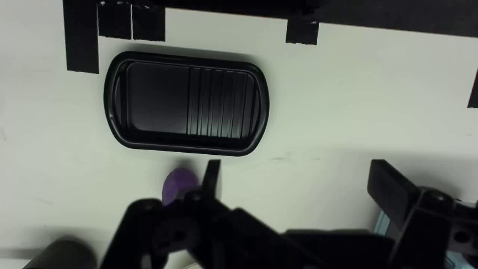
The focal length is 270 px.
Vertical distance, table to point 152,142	2 centimeters
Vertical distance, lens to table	45 centimeters
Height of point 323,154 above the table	0 centimeters
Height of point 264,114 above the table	2 centimeters
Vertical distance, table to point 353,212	0 centimeters
